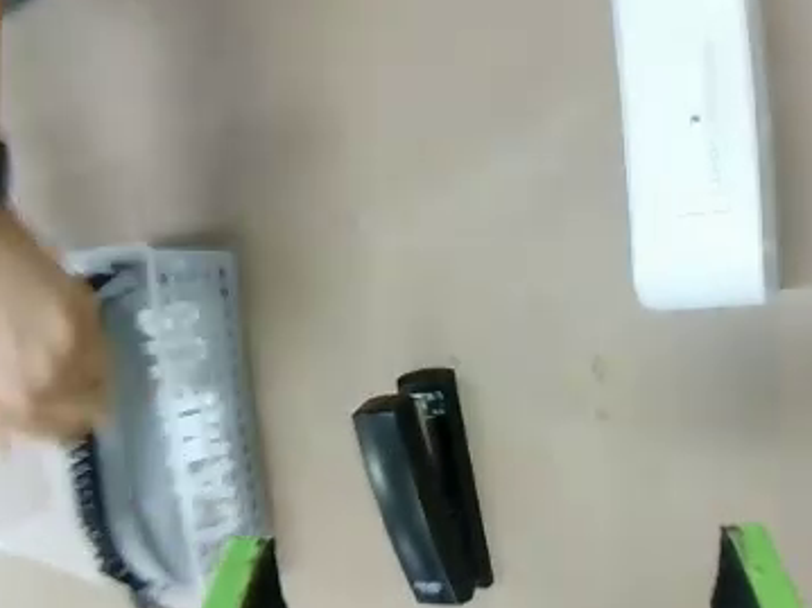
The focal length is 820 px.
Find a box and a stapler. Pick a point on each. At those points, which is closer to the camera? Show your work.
Box: pixel (697, 159), depth ≈ 27.5 cm
Stapler: pixel (426, 487), depth ≈ 38.7 cm
Comparison: 27.5 < 38.7
Closer to the camera: box
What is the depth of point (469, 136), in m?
0.399
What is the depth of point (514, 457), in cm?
40.4
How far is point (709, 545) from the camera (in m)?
0.360
